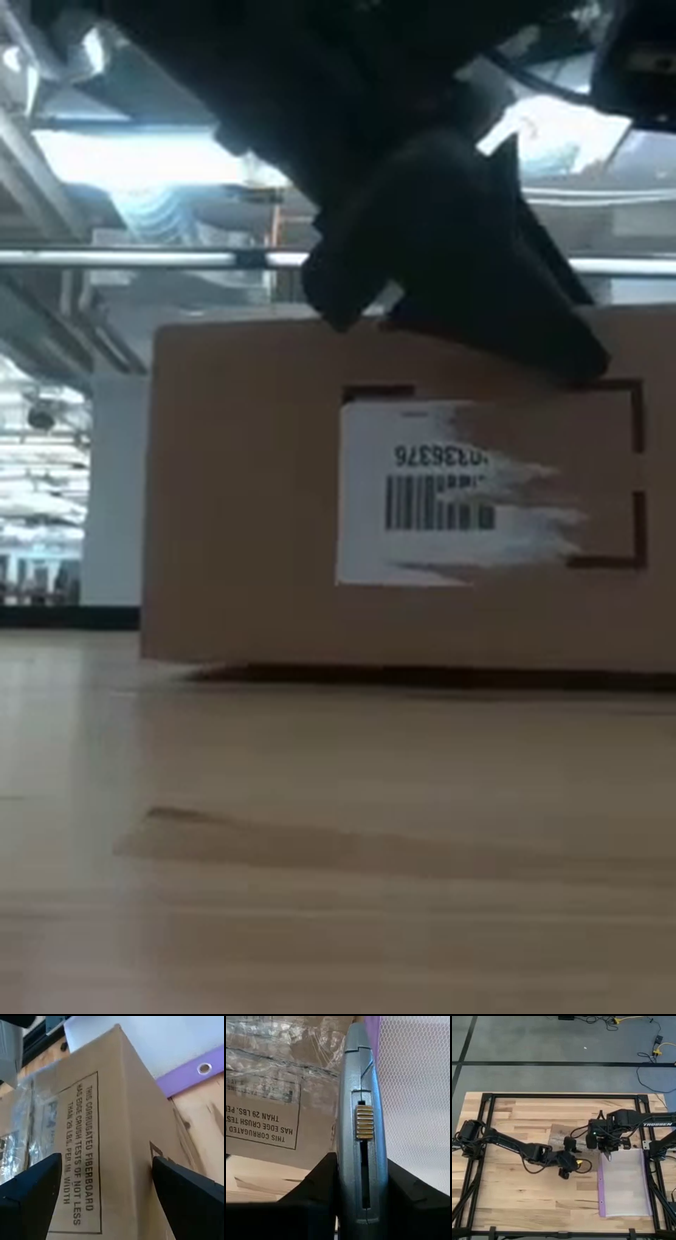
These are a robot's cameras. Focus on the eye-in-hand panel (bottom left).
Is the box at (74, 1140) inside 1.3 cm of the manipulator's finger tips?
no
